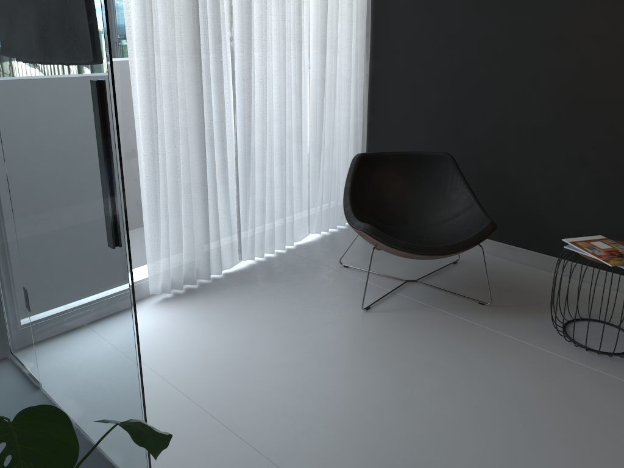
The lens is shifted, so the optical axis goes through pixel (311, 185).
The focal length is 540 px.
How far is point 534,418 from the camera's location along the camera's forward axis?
201 cm

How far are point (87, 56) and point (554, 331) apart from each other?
238 centimetres

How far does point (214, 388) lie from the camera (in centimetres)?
217

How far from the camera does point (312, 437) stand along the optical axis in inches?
75.2

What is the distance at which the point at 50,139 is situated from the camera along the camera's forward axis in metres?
1.21

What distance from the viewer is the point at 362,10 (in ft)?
11.8

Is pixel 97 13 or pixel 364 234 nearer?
pixel 97 13

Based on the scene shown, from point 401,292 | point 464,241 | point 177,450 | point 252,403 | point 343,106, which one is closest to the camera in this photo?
point 177,450

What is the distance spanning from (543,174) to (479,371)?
137cm

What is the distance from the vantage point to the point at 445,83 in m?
3.45

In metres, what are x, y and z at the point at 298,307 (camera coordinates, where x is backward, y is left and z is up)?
(-2.81, 0.07, -0.63)

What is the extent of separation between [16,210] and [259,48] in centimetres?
208

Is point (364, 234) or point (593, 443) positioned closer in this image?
point (593, 443)

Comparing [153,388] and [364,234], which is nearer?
[153,388]

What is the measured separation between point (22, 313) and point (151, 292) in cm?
164

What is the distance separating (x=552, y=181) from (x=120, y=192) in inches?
101

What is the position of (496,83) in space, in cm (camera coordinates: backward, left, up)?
(-322, -111, 62)

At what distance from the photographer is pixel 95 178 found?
4.27ft

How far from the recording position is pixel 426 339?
2.52 meters

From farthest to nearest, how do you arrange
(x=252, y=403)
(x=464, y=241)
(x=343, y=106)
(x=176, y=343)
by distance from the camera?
(x=343, y=106) → (x=464, y=241) → (x=176, y=343) → (x=252, y=403)

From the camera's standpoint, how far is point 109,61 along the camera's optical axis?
4.19ft

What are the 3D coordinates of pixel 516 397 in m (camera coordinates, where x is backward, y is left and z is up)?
(-2.13, -0.81, -0.83)

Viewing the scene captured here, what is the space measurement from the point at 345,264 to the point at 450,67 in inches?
55.2
